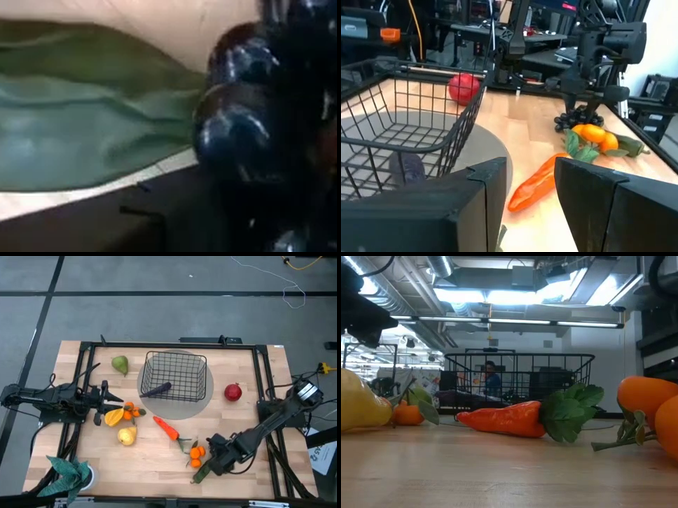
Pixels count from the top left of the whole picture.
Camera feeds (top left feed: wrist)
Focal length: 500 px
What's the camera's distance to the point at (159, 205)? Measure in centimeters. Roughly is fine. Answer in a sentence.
The point at (159, 205) lies at roughly 7 cm from the camera.
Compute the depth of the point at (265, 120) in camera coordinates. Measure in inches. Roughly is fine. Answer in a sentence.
Along the camera's viewing axis, the point at (265, 120) is 3 in out.
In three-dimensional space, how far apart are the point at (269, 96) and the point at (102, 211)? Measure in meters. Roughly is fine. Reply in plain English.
Straight-line distance, the point at (269, 96) to the point at (102, 211): 0.03 m.
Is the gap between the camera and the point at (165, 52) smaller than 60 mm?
No
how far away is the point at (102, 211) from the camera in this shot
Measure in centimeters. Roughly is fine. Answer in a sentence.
The z-distance from the camera to the point at (102, 211) is 7 cm.
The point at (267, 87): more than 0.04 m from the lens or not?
Yes
